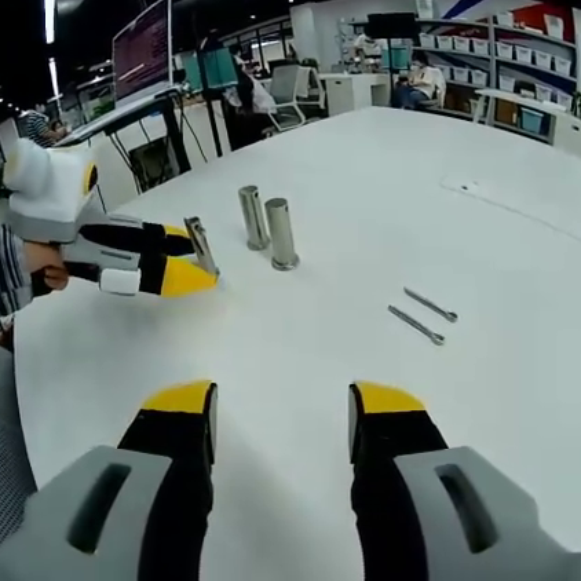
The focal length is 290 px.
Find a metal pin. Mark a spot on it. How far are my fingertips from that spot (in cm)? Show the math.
Where the fingertips would meet: pixel (275, 389), depth ≈ 12.5 cm
Metal pin: pixel (256, 230), depth ≈ 29.4 cm
Ahead = object depth - fingertip depth = 29.4 - 12.5 = 16.9 cm
Right of the fingertips ≈ -1.4 cm
Down from the fingertips ≈ -8.8 cm
Straight-line distance = √(ahead² + right² + down²) = √(16.9² + (-1.4)² + (-8.8)²) = 19.1 cm
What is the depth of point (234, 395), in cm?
17.5
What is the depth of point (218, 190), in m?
0.455
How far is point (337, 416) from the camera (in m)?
0.152
